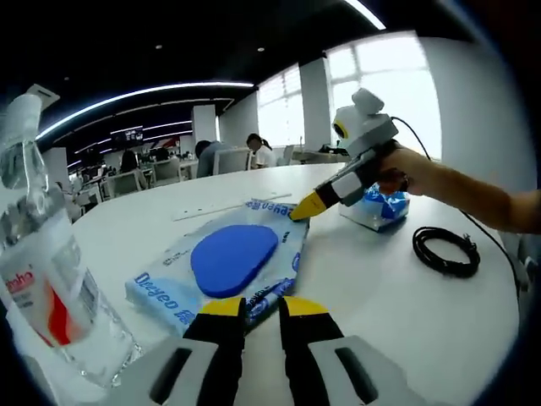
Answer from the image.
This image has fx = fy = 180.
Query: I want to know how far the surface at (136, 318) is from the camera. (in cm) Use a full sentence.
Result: In this image, the depth of the surface at (136, 318) is roughly 11.2 cm.
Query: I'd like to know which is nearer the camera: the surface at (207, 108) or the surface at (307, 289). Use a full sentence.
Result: Checking the surface at (207, 108) against the surface at (307, 289), the one with less depth is the surface at (307, 289).
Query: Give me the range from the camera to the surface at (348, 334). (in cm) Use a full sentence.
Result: The z-distance from the camera to the surface at (348, 334) is 10.2 cm.
